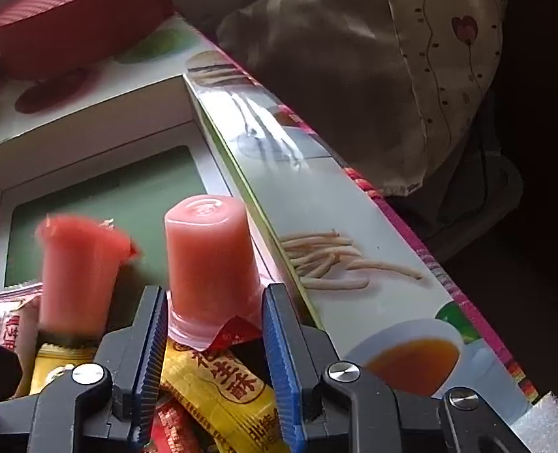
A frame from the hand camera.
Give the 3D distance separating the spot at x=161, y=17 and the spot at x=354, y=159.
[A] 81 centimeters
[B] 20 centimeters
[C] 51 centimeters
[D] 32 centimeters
D
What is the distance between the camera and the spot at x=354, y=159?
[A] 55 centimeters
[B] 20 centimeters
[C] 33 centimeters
A
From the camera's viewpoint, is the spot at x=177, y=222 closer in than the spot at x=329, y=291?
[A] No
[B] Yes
B
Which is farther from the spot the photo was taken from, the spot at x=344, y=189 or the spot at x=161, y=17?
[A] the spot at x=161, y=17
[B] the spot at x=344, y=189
A
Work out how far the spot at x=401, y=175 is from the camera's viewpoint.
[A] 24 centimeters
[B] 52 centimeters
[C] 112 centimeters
B
